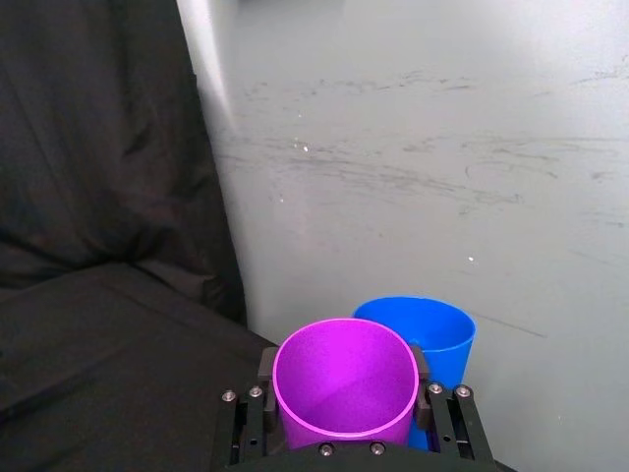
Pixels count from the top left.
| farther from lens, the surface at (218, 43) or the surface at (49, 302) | surface at (218, 43) |
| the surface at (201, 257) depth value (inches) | 31.0 |
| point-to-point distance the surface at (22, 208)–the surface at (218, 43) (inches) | 18.7 |
